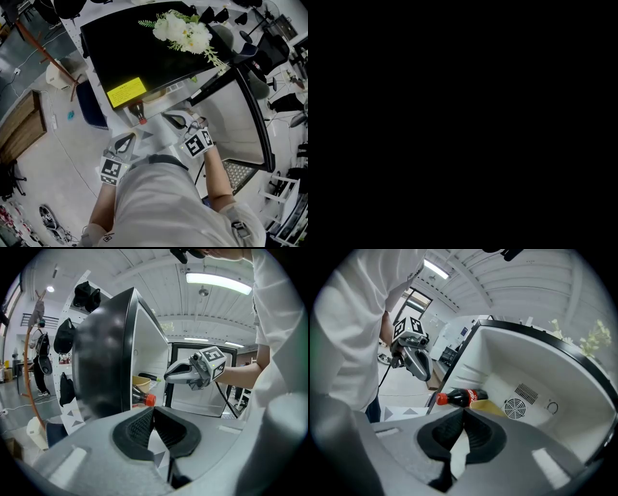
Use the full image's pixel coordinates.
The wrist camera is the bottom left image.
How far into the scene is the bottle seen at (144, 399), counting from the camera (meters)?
0.160m
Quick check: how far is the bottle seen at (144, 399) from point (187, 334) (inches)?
171.7in
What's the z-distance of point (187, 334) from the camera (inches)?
137.8in
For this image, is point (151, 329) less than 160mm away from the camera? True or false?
false
